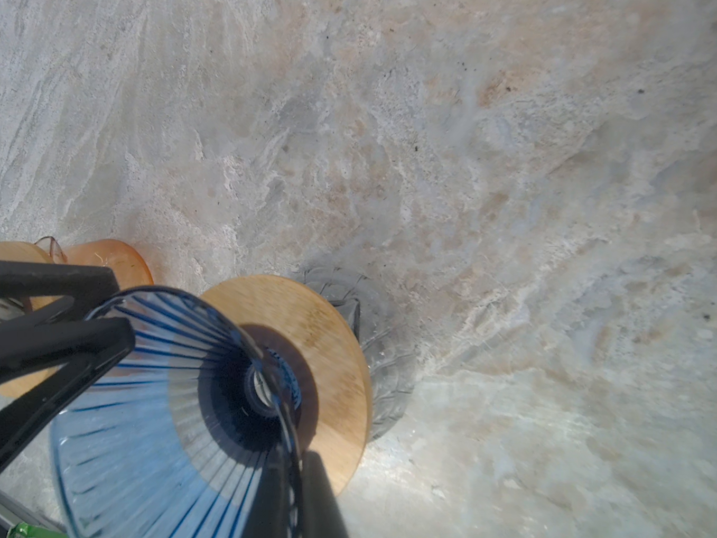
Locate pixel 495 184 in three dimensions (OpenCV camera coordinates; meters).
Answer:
(0.078, -0.048, 0.231)

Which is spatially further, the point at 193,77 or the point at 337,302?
the point at 193,77

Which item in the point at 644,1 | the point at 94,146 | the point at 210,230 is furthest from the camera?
the point at 94,146

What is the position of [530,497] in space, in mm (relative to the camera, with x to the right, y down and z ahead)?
(98, 126, 231)

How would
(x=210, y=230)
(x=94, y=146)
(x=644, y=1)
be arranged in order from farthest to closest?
(x=94, y=146) > (x=210, y=230) > (x=644, y=1)

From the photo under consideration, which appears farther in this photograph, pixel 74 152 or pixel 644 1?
pixel 74 152

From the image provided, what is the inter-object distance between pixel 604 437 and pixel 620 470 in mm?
17

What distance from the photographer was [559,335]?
22.6 centimetres

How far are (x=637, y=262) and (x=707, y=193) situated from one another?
0.135 feet

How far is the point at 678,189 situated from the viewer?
21.4 centimetres

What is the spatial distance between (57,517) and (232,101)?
1.418 feet

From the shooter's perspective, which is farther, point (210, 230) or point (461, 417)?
point (210, 230)

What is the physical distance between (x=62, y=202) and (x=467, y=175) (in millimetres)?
375

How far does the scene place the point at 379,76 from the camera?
0.801 feet

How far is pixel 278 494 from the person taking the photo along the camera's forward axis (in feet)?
0.243

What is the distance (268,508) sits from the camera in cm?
7.0

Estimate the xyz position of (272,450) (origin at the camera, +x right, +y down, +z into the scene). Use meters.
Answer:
(-0.037, 0.072, 0.147)

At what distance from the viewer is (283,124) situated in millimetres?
260

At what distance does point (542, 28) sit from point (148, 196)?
0.304m

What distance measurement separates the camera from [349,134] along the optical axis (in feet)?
0.818

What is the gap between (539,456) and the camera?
230 millimetres

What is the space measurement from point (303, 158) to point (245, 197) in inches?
2.14

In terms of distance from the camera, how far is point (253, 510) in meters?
0.070
